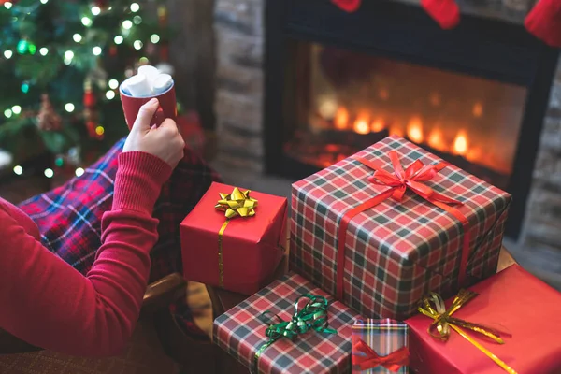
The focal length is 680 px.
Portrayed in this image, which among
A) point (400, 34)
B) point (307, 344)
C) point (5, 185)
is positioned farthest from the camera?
point (5, 185)

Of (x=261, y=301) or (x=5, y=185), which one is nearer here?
(x=261, y=301)

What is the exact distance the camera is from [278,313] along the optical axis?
122cm

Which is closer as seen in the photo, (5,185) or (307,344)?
(307,344)

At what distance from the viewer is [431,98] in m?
2.60

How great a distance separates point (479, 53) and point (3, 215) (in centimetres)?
169

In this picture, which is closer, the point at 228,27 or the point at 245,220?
the point at 245,220

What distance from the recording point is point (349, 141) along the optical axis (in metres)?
2.81

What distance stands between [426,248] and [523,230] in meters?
1.45

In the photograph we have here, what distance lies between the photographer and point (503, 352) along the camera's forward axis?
1.08 meters

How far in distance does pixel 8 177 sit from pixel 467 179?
2.18m

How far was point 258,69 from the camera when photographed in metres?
2.63

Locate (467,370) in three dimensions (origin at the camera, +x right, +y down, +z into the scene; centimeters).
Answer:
(29, 29, 106)

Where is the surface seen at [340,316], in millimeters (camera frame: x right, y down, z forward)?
(108, 231, 1218)

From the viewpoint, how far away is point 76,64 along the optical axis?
7.56ft

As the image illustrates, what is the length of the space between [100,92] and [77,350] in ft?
5.03

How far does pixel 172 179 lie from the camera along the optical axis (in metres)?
1.43

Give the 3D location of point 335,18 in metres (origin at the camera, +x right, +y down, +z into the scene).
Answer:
(0.20, -0.61, 2.44)

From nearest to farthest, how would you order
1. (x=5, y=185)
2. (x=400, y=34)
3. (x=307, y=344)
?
(x=307, y=344)
(x=400, y=34)
(x=5, y=185)

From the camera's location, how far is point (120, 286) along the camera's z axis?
1.14 m

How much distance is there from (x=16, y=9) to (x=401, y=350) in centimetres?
182

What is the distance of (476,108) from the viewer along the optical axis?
252cm

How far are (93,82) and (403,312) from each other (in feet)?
5.37
